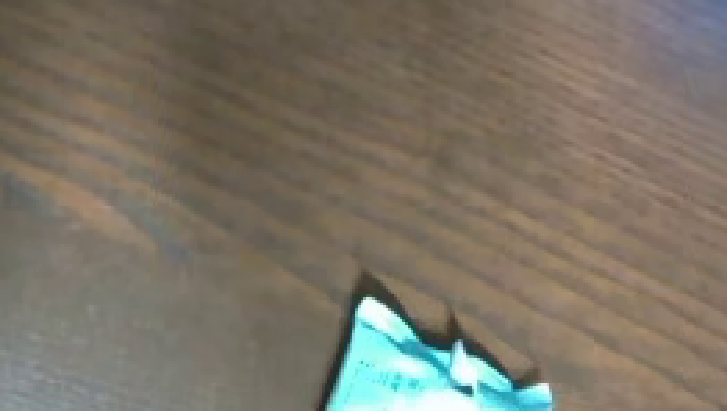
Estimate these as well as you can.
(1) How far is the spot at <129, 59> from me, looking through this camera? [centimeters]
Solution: Roughly 34.2cm
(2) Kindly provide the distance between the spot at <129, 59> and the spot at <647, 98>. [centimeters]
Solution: Roughly 22.2cm
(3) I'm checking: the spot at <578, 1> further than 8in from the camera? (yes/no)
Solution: Yes
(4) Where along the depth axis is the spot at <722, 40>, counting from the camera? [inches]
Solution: Roughly 16.2in
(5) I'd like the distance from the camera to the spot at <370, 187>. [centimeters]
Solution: Roughly 36.0cm
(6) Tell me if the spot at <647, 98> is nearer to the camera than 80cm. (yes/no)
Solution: Yes
